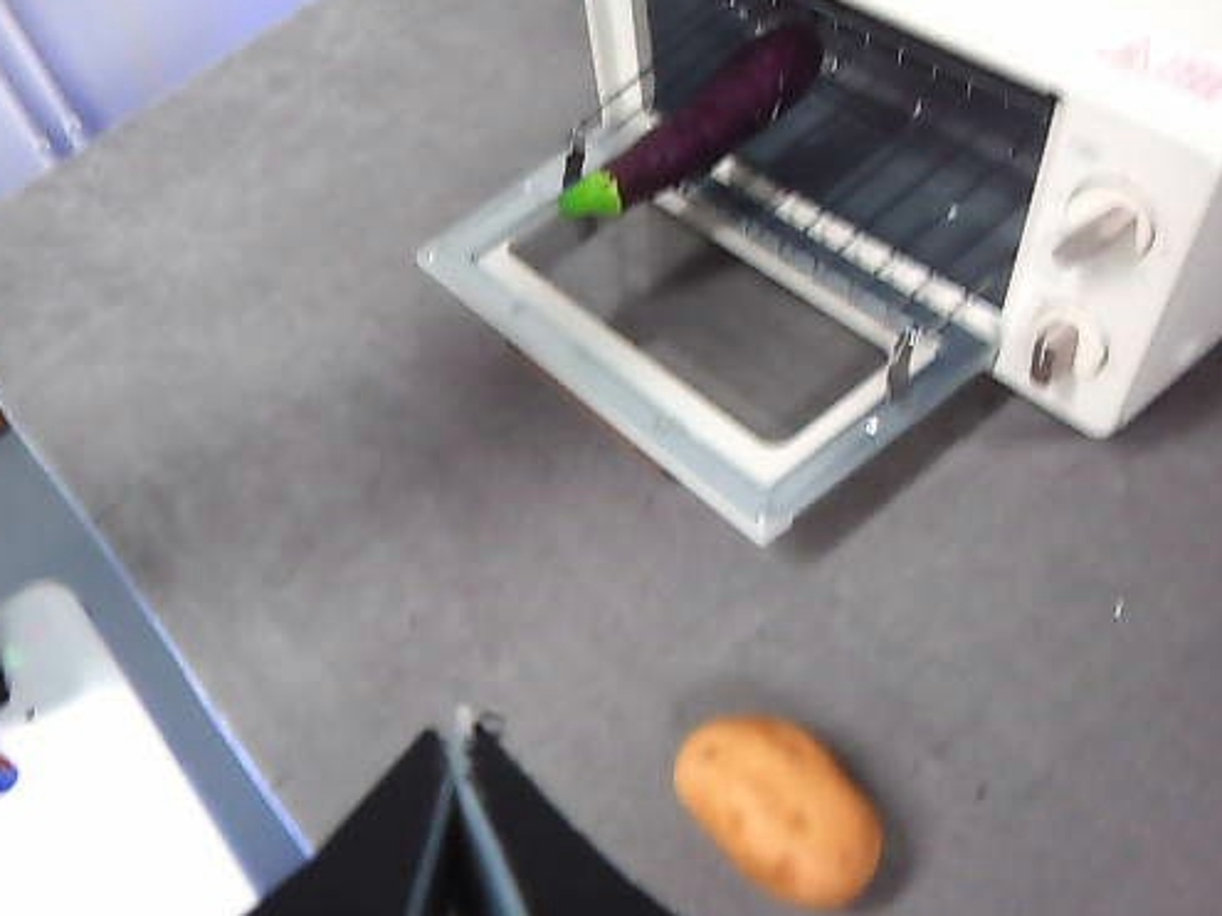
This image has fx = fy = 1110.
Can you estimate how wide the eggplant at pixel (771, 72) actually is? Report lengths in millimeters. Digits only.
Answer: 34
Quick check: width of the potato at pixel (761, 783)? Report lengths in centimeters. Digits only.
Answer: 6
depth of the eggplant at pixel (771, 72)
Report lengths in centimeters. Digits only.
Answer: 59
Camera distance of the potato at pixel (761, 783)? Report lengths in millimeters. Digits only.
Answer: 462
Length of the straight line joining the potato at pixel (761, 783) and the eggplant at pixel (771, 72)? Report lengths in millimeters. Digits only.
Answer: 374
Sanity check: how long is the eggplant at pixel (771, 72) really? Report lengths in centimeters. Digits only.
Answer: 16
